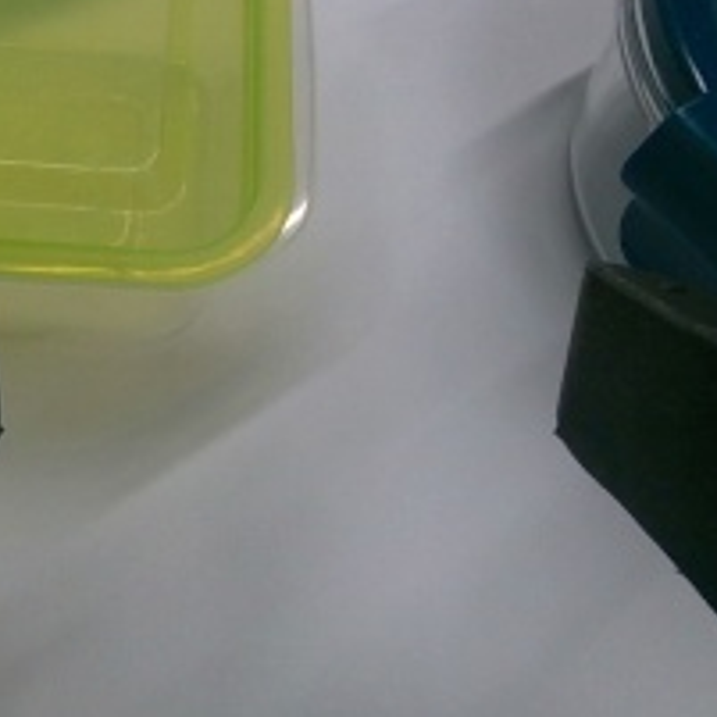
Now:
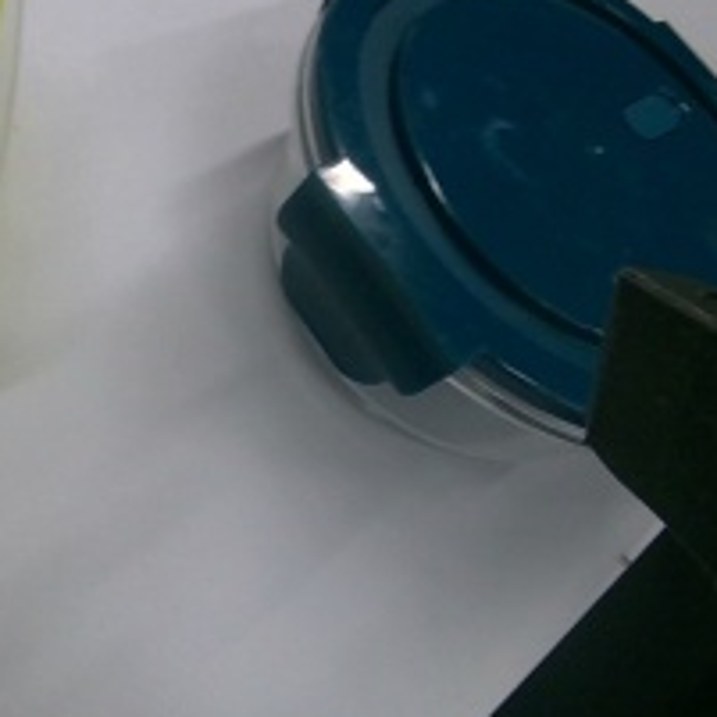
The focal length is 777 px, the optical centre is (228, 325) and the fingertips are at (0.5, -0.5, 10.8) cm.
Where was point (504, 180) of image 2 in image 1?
out of view
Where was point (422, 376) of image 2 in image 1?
out of view
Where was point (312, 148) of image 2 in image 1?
[658, 83]
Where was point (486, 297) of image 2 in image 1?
out of view
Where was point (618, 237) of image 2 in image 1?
out of view
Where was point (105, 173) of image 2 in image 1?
[383, 143]
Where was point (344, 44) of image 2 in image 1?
out of view
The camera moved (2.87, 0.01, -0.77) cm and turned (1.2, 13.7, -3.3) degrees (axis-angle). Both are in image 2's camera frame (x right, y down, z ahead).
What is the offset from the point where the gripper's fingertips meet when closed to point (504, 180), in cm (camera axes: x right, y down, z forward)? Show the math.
Same point in image 1: out of view, so can't triangulate
Depth: about 17.6 cm
Right of the camera = (x - centre x) * depth / focal length = (504 - 228) * 17.6 / 777 = 6.3 cm
Down from the camera = (y - centre y) * depth / focal length = (180 - 325) * 17.6 / 777 = -3.3 cm
From the fingertips = (right, down, depth) - fingertips = (6.3, -3.3, 17.6) - (0.5, -0.5, 10.8) = (5.8, -2.8, 6.8) cm
Would closing now pinch that exact spot? no
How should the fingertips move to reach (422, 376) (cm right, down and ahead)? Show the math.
Same point in image 1: out of view, so can't triangulate
Depth: about 15.5 cm
Right of the camera = (x - centre x) * depth / focal length = (422 - 228) * 15.5 / 777 = 3.9 cm
Down from the camera = (y - centre y) * depth / focal length = (376 - 325) * 15.5 / 777 = 1.0 cm
From the fingertips = (right, down, depth) - fingertips = (3.9, 1.0, 15.5) - (0.5, -0.5, 10.8) = (3.4, 1.5, 4.7) cm
Would closing now pinch that exact spot? no
